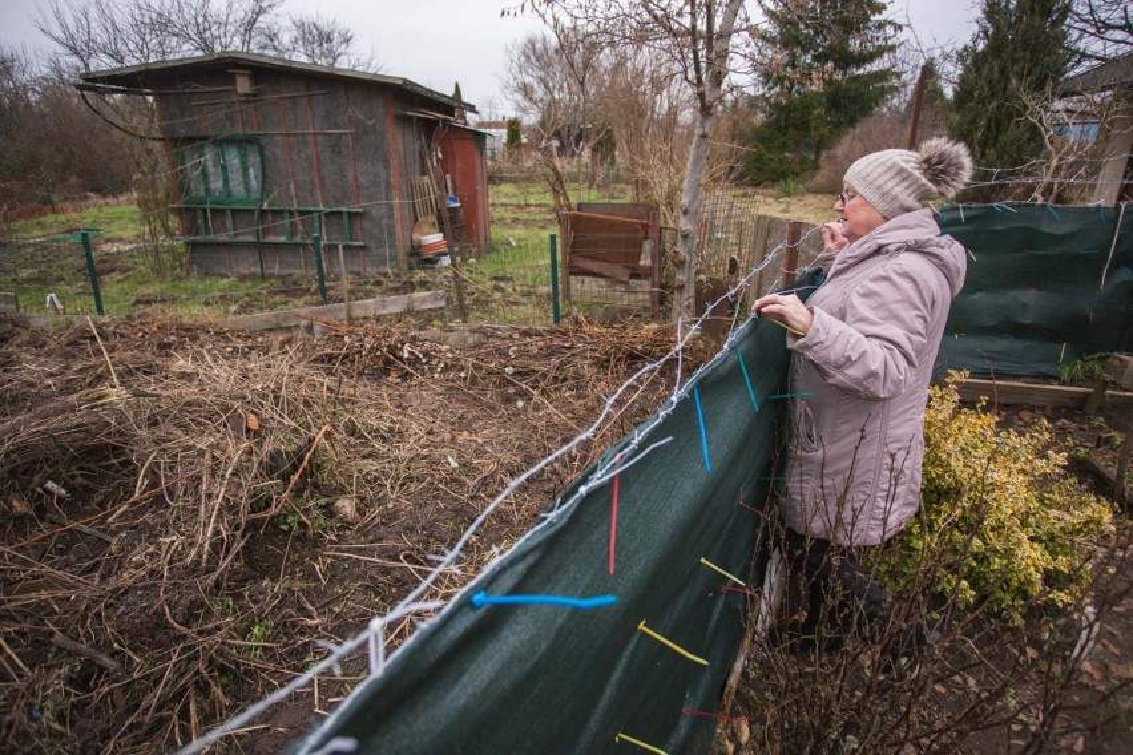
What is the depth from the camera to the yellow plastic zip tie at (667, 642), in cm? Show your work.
Edge pixels: (638, 623), (706, 666)
True size parallel to the image plane ~ 19.8 cm
Apparent size = sqrt((706 - 638)**2 + (666 - 623)**2) = 80 px
Focal length ~ 590 px
Depth = focal length * true size / apparent size = 590 * 19.8 / 80 = 146.0 cm
